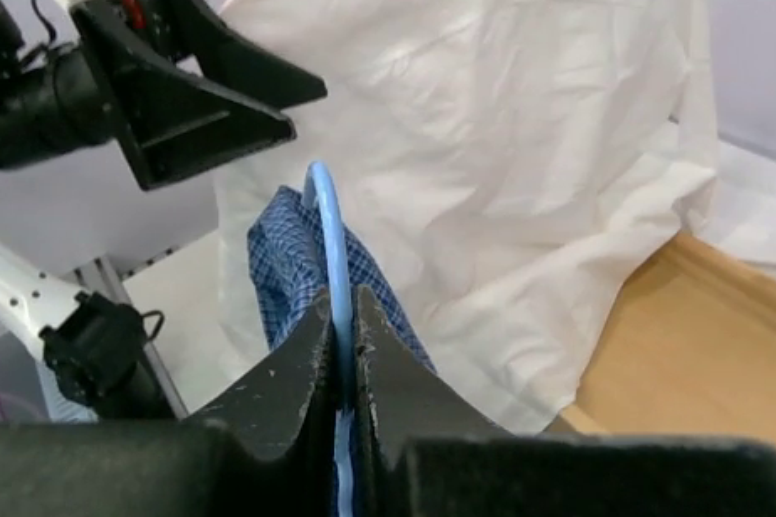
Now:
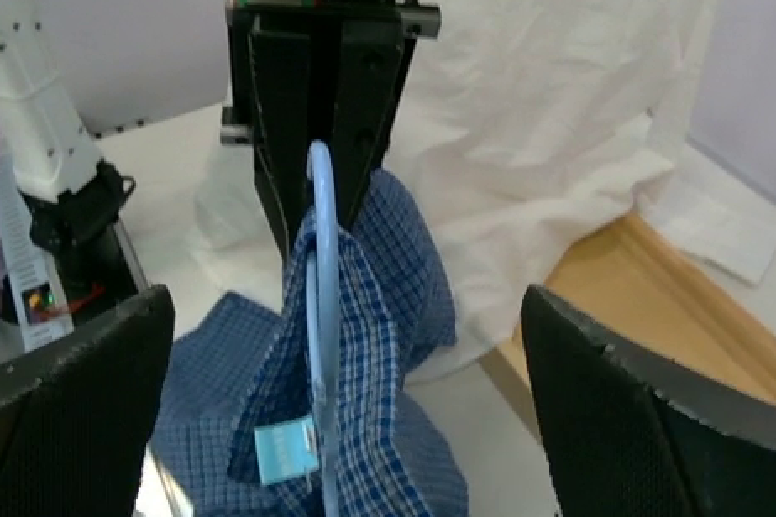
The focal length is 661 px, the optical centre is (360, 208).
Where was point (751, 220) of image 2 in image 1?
out of view
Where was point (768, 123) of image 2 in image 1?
out of view
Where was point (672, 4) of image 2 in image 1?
[657, 6]
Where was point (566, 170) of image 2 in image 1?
[597, 204]
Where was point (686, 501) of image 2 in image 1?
on the gripper
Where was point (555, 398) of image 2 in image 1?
on the gripper
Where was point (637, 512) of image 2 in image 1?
on the gripper
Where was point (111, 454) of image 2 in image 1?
on the gripper
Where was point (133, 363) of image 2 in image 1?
on the gripper
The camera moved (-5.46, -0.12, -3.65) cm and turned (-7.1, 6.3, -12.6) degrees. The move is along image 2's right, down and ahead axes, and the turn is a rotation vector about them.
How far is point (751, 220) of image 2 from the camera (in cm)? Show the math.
Match in image 1: out of view, so can't triangulate
Depth ≈ 77.1 cm
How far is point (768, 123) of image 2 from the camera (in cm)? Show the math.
Match in image 1: out of view, so can't triangulate
Depth ≈ 80.7 cm
